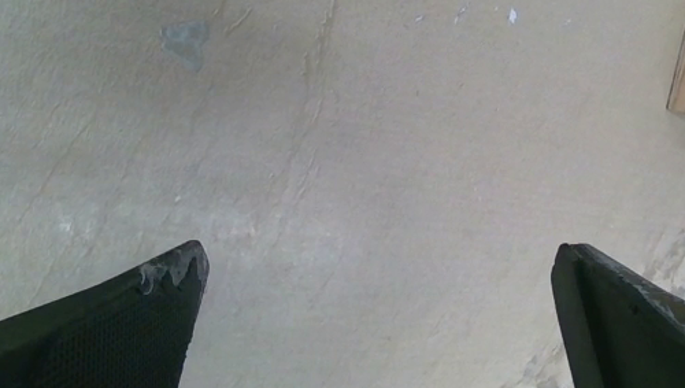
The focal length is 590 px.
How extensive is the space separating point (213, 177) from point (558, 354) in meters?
0.25

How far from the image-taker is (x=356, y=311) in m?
0.28

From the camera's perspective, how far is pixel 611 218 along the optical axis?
0.35 metres

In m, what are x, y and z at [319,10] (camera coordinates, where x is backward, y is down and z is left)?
(-0.231, -0.072, 0.009)

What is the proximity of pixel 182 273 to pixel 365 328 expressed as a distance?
0.16 meters

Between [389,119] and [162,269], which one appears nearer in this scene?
[162,269]

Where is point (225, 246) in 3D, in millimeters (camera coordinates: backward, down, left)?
(-243, 20, 45)

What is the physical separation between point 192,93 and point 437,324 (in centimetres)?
16.9

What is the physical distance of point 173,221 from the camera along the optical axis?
23.1 cm

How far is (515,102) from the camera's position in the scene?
287 millimetres

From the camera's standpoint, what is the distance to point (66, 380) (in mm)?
98

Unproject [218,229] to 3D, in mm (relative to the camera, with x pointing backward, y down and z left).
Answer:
(-239, 13, 47)

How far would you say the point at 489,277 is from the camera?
0.31 meters

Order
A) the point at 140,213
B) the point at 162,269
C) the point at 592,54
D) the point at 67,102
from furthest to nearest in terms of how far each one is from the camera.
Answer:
the point at 592,54, the point at 140,213, the point at 67,102, the point at 162,269

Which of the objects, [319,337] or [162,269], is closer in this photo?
[162,269]

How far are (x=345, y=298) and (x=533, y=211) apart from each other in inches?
4.56

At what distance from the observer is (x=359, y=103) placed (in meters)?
0.25

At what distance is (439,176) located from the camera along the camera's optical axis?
0.28 metres

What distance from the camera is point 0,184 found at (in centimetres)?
20.4

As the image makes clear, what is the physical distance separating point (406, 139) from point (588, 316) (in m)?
0.15

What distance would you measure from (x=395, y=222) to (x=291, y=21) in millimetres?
103

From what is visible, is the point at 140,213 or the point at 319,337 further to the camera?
the point at 319,337

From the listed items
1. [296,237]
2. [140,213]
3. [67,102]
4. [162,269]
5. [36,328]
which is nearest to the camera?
[36,328]
